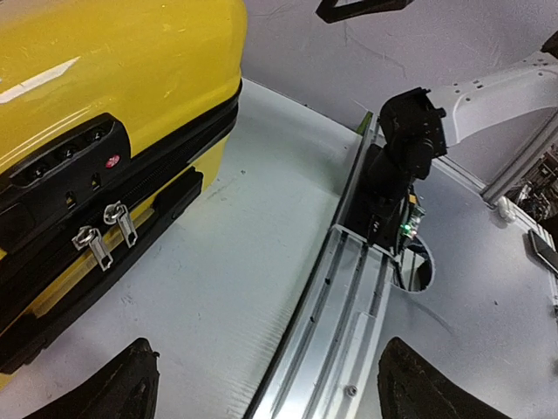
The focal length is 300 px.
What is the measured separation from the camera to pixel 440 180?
0.492 meters

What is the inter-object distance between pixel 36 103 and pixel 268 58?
51.3cm

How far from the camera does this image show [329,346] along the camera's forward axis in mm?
258

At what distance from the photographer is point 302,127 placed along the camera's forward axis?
0.485 m

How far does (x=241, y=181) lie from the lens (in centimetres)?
37.3

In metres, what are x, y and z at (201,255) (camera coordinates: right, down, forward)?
(-0.071, 0.051, 0.296)

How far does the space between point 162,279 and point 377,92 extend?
46.6 cm

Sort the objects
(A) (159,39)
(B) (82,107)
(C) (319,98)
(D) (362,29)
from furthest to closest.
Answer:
(C) (319,98)
(D) (362,29)
(A) (159,39)
(B) (82,107)

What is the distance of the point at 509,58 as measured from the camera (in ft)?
1.150

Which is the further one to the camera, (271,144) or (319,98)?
(319,98)

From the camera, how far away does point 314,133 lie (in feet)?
1.586

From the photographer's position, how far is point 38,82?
89mm

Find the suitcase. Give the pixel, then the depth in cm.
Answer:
(105, 71), 11.4 cm

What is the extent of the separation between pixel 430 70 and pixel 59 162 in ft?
1.750

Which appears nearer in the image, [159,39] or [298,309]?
[159,39]

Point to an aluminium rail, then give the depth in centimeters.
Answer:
(349,289), 30.4 centimeters

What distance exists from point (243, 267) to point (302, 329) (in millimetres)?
86

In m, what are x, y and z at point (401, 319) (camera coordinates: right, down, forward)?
(0.144, 0.128, 0.294)

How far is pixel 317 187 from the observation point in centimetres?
40.4
